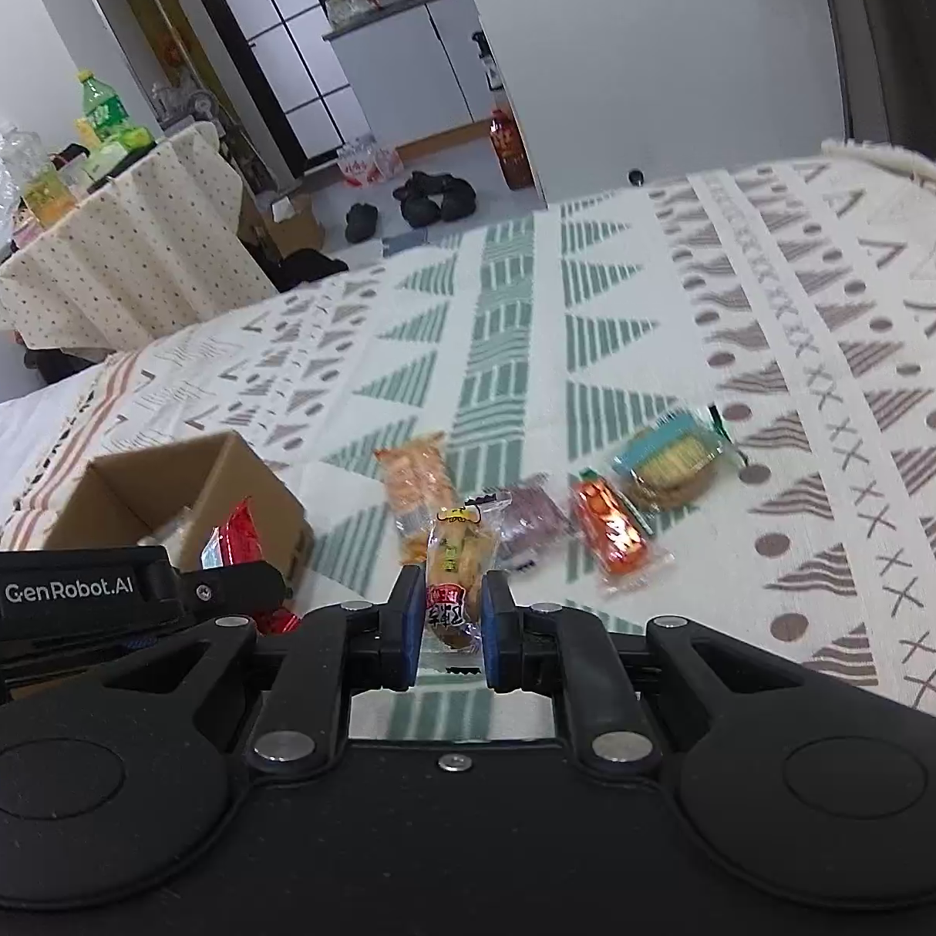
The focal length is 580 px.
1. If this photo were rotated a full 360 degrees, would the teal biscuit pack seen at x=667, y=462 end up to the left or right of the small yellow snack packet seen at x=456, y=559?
right
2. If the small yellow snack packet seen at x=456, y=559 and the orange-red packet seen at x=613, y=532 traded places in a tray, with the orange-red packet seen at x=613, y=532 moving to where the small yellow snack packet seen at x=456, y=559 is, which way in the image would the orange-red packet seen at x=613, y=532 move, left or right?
left
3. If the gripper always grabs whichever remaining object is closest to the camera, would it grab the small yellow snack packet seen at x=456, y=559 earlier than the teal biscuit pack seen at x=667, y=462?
yes
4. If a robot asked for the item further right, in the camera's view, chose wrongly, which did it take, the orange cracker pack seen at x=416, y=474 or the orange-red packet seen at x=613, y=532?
the orange cracker pack
